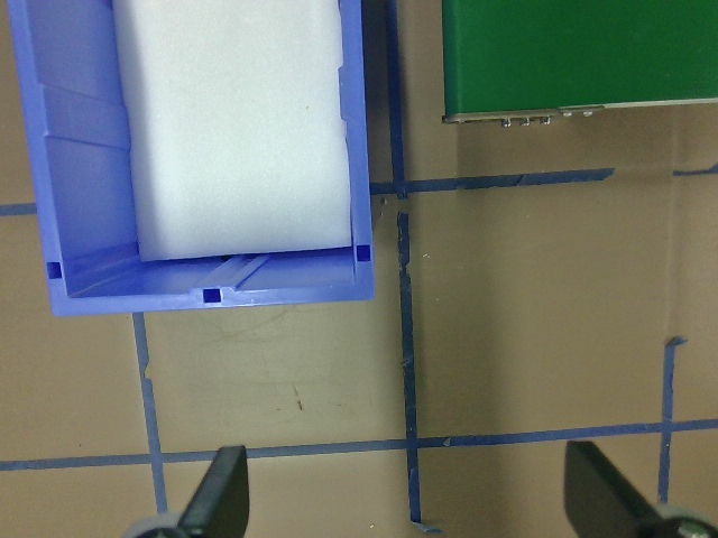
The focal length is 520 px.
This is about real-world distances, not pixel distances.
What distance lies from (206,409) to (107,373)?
0.317 feet

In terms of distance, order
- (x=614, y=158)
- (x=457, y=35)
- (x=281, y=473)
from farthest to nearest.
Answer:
(x=281, y=473) → (x=614, y=158) → (x=457, y=35)

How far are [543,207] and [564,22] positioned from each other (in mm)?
149

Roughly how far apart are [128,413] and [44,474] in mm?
107

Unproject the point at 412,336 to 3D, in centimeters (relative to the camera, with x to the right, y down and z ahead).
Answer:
(4.4, 6.1, 46.9)

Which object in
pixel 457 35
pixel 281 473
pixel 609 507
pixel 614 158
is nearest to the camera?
pixel 609 507

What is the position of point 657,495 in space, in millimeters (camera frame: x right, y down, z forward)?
(282, 217, 495)

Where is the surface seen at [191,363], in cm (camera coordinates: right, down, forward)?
(-15.7, 8.6, 47.5)

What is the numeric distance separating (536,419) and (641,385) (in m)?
0.100

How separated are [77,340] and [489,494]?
1.344 feet

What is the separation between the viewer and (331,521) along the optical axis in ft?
1.645

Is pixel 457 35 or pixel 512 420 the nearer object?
pixel 457 35

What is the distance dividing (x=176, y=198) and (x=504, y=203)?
273mm

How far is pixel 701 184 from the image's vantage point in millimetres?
444

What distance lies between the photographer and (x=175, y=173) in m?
0.411

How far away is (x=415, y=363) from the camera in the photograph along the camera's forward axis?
473 millimetres

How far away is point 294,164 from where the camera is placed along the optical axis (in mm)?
411

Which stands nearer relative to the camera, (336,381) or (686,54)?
(686,54)

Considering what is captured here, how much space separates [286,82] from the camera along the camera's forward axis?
40.1 cm

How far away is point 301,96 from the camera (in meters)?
0.403

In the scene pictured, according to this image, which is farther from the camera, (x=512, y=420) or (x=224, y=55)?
(x=512, y=420)

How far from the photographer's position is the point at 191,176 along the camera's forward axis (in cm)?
41.2

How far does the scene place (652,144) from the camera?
17.27 inches
